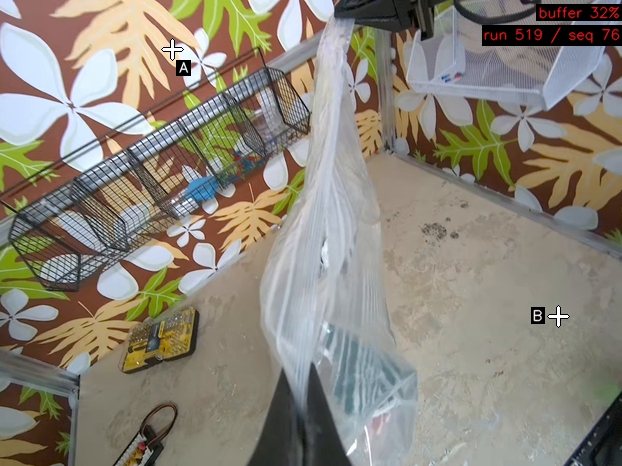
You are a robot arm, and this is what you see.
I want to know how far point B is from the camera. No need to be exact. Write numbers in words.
Forty-nine centimetres.
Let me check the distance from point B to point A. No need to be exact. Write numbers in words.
Eighty-six centimetres.
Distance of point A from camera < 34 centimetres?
Nope.
